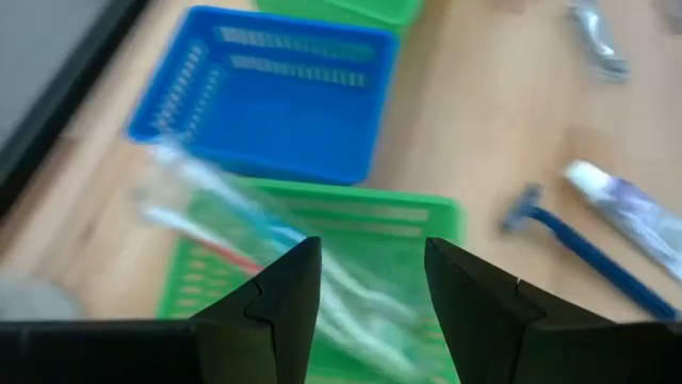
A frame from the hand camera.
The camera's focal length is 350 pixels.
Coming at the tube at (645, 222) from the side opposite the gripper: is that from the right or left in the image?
Right
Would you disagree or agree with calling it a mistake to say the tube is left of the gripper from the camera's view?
Agree
